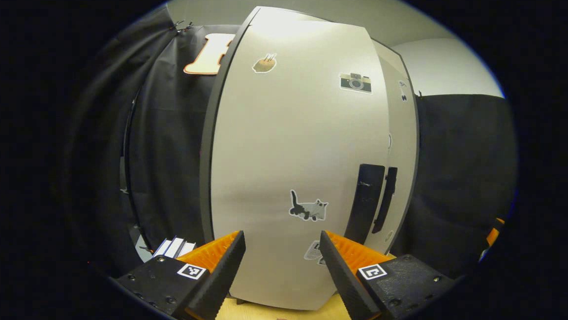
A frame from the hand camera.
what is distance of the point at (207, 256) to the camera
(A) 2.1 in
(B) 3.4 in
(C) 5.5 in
B
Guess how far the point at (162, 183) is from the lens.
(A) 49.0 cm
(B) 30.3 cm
A
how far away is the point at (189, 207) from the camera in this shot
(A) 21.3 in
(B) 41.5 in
A
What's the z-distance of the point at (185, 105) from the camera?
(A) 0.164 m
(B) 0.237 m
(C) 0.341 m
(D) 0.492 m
D
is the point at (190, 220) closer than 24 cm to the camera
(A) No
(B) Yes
A
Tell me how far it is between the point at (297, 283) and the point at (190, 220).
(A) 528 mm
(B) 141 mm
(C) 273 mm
A
